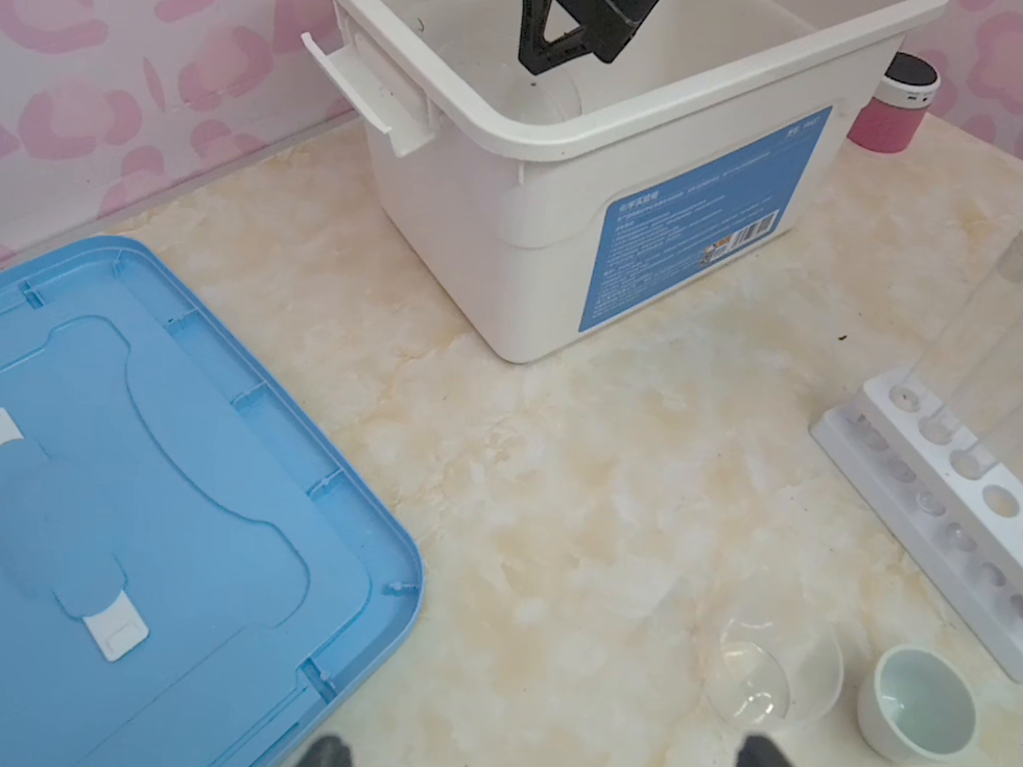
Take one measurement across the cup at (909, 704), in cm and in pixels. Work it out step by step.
Real size ≈ 5.0 cm
Opposite edges: (857, 704), (974, 704)
Apparent size = 974 - 857 = 117 px
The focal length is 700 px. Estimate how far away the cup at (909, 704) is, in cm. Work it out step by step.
Depth = focal length × real size / apparent size = 700 × 5.0 / 117 = 29.9 cm
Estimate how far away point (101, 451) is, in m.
0.377
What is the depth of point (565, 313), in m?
0.412
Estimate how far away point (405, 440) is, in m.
0.402
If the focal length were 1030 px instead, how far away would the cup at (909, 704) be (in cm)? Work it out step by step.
Depth = focal length × real size / apparent size = 1030 × 5.0 / 117 = 44.0 cm
